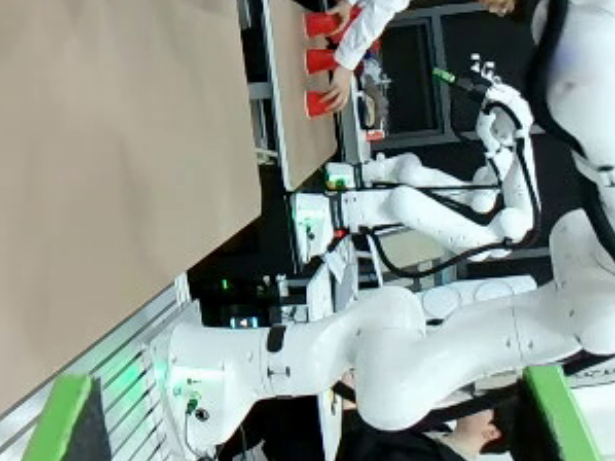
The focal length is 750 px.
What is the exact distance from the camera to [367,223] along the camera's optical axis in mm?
2220

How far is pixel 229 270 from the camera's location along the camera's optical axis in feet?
7.373

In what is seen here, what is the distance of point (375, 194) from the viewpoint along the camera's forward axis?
220.7cm

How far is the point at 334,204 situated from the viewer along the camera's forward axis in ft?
7.432

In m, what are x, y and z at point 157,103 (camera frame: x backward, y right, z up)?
(-0.823, -0.170, 0.142)

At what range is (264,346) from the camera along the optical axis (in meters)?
1.093

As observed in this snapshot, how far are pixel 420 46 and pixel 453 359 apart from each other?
3.682m

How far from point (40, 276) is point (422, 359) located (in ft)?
1.972

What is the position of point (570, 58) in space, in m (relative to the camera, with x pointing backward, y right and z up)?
(-0.640, 0.241, 0.155)

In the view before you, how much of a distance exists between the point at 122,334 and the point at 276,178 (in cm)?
116.7

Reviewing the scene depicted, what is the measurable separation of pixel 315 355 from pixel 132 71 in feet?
1.681

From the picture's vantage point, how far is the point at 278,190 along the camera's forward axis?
6.901 ft

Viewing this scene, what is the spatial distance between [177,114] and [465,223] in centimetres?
135.8

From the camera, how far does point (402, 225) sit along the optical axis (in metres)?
2.238

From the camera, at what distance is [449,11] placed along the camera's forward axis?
429.6 centimetres

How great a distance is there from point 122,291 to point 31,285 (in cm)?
16.5

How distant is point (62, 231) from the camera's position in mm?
582

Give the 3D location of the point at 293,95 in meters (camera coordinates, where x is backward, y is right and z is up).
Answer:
(-2.227, -0.044, 0.406)
